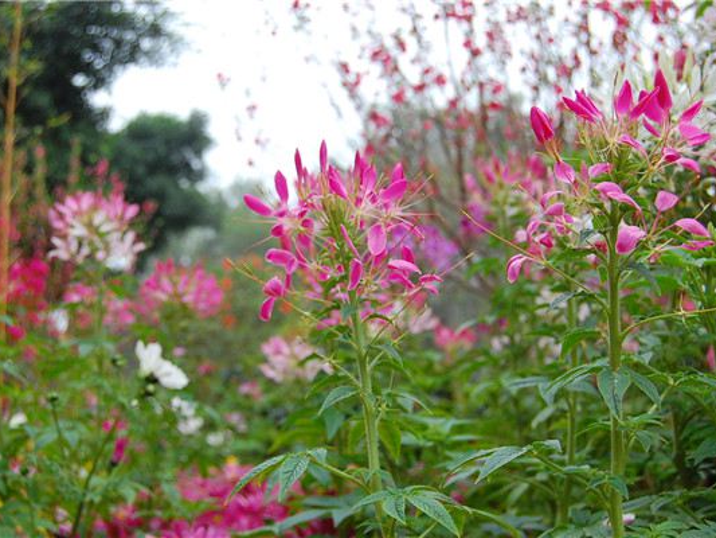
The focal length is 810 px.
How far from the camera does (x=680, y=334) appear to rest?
1710 mm

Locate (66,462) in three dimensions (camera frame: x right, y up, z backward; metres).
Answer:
(-0.79, -0.52, -2.20)

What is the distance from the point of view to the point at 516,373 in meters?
2.15

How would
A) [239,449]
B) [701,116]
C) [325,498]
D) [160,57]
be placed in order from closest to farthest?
1. [701,116]
2. [325,498]
3. [239,449]
4. [160,57]

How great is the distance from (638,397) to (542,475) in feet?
3.21

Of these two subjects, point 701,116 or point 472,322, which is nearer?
point 701,116

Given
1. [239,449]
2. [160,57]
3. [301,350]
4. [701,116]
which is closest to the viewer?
[701,116]

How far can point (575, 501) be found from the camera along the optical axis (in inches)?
82.9

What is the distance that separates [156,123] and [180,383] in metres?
10.5

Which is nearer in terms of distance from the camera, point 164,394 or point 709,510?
point 709,510

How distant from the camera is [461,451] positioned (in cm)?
207

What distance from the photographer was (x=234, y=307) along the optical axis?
25.4 feet

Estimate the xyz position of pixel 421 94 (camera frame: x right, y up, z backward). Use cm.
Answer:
(28, 78, -365)

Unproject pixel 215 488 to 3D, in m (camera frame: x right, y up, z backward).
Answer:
(-0.47, -0.72, -2.66)

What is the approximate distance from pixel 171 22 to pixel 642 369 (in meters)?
7.56

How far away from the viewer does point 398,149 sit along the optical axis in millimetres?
4087

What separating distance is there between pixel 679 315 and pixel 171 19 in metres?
7.56

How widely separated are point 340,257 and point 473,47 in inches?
89.1

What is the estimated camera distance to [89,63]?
33.7 feet

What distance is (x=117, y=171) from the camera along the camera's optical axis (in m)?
11.1

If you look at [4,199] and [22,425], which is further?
[4,199]

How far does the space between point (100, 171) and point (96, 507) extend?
2.14m

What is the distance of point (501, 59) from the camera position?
11.2 ft
